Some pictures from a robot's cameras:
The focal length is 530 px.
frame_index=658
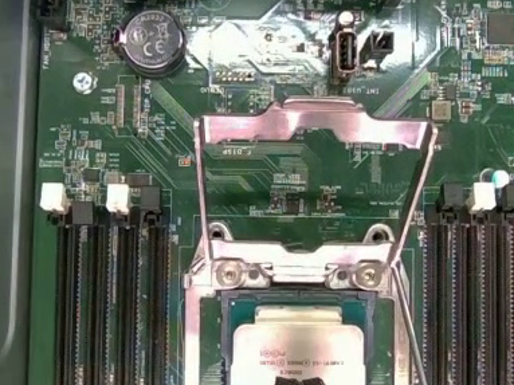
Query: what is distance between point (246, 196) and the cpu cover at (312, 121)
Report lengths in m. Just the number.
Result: 0.06
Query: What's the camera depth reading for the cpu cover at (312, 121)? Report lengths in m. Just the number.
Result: 0.13
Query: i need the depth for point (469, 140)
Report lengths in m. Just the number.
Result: 0.18
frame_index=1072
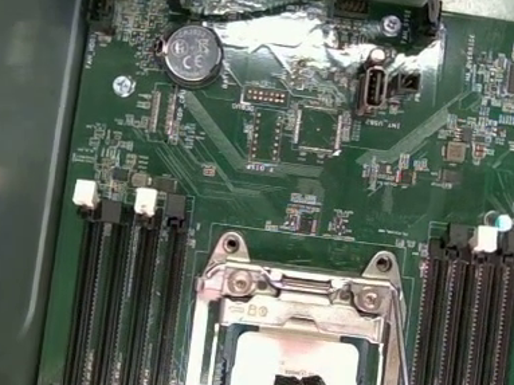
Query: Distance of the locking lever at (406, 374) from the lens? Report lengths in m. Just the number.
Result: 0.18
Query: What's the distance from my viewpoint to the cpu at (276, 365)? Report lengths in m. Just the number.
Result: 0.18
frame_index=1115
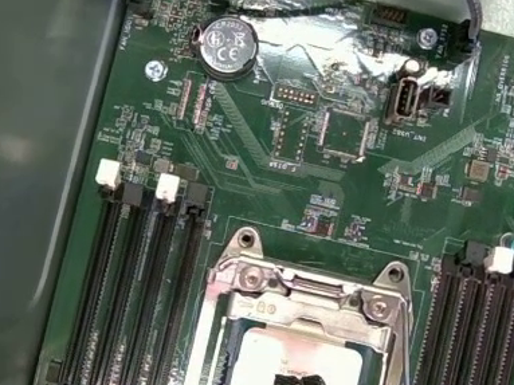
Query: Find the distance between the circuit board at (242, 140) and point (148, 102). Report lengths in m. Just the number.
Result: 0.04
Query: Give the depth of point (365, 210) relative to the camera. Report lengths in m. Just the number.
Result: 0.19
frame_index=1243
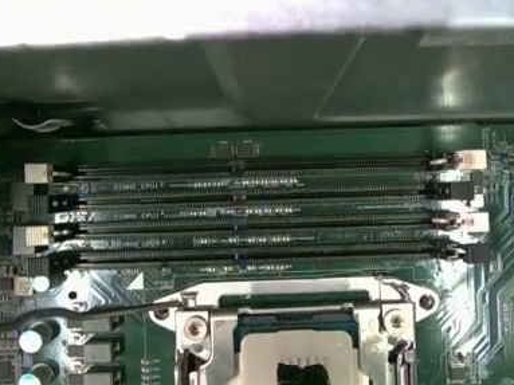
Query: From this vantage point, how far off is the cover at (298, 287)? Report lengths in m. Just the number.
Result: 0.19
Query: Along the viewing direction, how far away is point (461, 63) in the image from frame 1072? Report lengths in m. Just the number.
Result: 0.19
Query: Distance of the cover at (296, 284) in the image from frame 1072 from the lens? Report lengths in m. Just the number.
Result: 0.19
